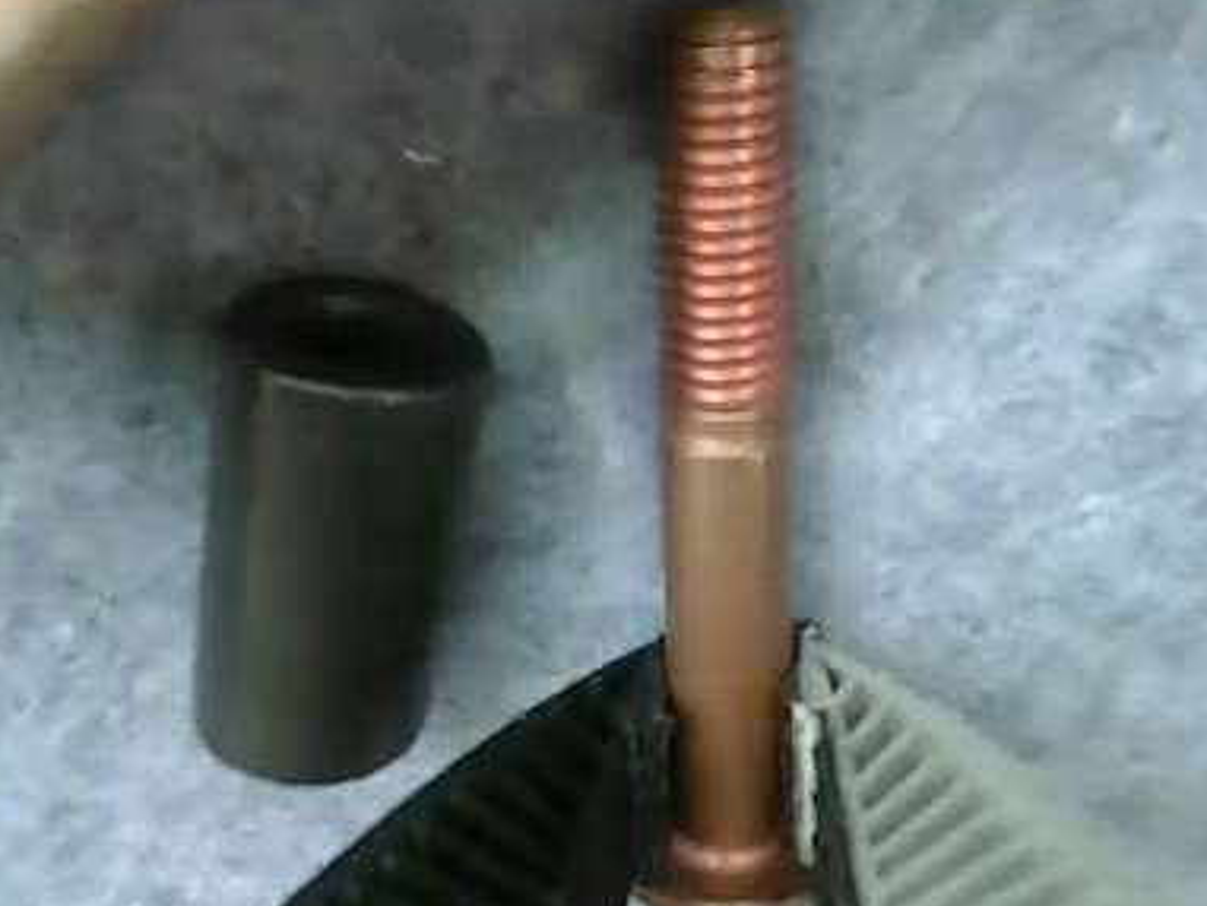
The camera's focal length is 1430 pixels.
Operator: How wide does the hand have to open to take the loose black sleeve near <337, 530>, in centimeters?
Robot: 1.8 cm.
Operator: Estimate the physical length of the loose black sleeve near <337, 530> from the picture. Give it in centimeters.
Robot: 3.8 cm.
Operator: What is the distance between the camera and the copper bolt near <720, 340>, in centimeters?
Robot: 10.1 cm.
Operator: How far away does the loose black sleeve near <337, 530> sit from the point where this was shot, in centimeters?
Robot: 9.7 cm.
